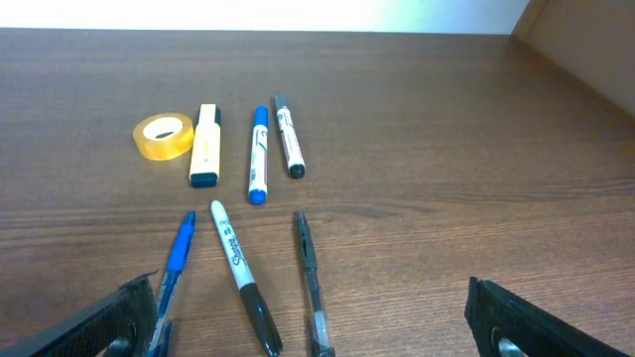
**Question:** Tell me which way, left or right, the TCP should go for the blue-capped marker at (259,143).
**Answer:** left

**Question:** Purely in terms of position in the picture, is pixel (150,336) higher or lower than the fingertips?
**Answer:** lower

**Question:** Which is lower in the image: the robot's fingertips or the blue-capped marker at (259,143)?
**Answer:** the robot's fingertips

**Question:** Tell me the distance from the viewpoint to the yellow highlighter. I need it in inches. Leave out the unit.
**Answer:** 12

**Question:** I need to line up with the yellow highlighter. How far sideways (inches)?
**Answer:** left: 4

